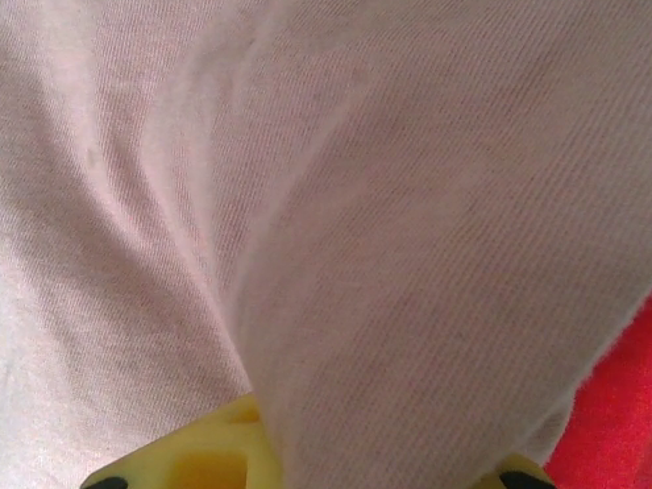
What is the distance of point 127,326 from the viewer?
0.482 ft

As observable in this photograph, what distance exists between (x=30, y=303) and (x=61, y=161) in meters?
0.05

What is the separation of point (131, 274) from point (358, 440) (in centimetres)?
10.9

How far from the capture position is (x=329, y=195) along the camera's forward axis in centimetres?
8.4

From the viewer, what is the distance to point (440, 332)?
60 mm

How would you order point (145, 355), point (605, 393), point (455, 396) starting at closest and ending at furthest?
point (455, 396) → point (605, 393) → point (145, 355)

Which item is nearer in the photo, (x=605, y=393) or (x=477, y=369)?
(x=477, y=369)

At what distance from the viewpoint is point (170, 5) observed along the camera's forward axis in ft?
0.44

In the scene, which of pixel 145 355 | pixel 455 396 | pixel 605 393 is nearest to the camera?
pixel 455 396

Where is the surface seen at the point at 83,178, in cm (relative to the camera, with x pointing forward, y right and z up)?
(15.8, -7.6, 2.1)

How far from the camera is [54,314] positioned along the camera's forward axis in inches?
6.05

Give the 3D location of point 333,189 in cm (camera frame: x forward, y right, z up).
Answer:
(8.4, 0.1, 0.9)

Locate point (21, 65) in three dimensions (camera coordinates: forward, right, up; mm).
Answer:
(163, -101, 59)

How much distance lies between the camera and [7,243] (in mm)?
159

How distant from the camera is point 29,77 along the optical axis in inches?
6.41

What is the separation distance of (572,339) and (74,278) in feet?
0.46

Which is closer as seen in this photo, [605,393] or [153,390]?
[605,393]

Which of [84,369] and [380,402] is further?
[84,369]

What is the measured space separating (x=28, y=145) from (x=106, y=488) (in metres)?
0.14

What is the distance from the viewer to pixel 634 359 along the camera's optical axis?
0.382ft

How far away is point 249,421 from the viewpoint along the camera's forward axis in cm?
7.8

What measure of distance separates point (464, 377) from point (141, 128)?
12.2 cm

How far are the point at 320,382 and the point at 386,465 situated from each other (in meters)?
0.01
